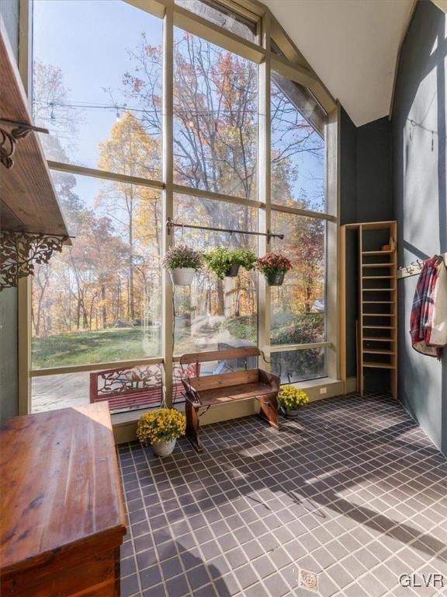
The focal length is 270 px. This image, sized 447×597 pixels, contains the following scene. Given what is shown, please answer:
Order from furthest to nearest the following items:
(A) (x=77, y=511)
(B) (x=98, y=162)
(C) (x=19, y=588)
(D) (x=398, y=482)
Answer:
(B) (x=98, y=162), (D) (x=398, y=482), (A) (x=77, y=511), (C) (x=19, y=588)

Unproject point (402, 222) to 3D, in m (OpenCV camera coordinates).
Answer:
(2.43, -1.03, 3.72)

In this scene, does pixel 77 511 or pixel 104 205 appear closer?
pixel 77 511

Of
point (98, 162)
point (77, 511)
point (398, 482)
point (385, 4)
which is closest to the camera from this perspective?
point (77, 511)

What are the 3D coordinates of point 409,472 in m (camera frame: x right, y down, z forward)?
(1.56, 1.46, 2.30)

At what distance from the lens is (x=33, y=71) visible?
2.51m

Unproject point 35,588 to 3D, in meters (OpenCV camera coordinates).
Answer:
(-0.58, 0.90, 0.85)

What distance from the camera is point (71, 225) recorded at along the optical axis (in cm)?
265

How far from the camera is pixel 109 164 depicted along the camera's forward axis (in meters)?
2.81

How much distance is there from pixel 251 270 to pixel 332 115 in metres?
2.94

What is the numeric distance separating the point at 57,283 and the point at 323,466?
2.92 metres

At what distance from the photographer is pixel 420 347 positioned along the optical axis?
2.86m

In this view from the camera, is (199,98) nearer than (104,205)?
No

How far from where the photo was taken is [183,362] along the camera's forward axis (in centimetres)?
300

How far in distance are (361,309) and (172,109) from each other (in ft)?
11.8

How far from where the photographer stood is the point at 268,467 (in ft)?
7.72

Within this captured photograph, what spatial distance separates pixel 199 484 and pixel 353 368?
305cm

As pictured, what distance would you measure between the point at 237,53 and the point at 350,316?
12.8 ft

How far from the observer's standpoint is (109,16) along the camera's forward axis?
9.18 ft

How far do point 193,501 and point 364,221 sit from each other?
4.24 meters

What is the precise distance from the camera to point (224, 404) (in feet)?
10.6

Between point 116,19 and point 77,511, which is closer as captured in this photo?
point 77,511

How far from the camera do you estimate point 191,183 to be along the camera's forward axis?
126 inches
